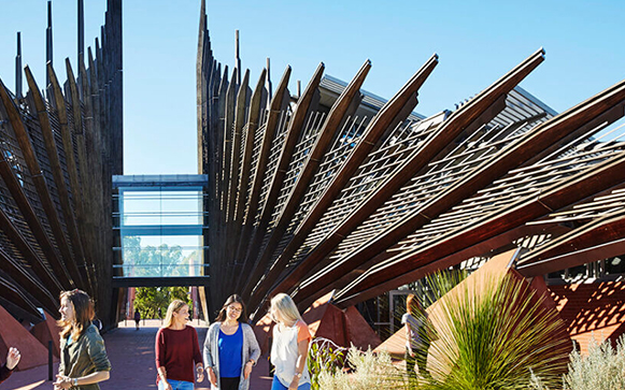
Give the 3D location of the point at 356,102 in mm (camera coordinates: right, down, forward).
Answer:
(1125, -2417, 20129)

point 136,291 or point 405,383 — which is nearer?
point 405,383

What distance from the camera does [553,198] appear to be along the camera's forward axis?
40.7 ft

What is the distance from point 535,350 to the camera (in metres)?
6.72

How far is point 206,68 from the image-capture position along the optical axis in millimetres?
36955

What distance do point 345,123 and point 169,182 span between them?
69.9 ft

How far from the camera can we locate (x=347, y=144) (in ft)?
70.7

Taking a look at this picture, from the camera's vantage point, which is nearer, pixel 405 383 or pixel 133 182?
pixel 405 383

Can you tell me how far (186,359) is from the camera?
6956 mm

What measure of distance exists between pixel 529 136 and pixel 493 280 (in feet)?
23.3

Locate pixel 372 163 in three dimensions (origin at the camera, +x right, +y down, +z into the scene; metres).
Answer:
(1.51, -0.79, 19.57)

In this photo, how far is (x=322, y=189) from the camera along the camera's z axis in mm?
21242

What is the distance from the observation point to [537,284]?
523 inches

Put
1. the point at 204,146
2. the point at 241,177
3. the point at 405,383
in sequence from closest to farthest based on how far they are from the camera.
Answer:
the point at 405,383 < the point at 241,177 < the point at 204,146

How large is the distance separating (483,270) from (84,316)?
718cm

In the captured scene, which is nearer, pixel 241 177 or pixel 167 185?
pixel 241 177

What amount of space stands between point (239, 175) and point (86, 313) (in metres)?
22.5

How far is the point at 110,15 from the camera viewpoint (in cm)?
4036

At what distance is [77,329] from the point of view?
221 inches

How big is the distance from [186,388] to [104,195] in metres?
29.9

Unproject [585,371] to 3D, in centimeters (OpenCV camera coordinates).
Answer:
(202, 132, 577)

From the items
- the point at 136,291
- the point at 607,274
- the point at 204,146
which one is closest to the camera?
the point at 607,274

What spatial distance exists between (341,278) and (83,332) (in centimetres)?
1402
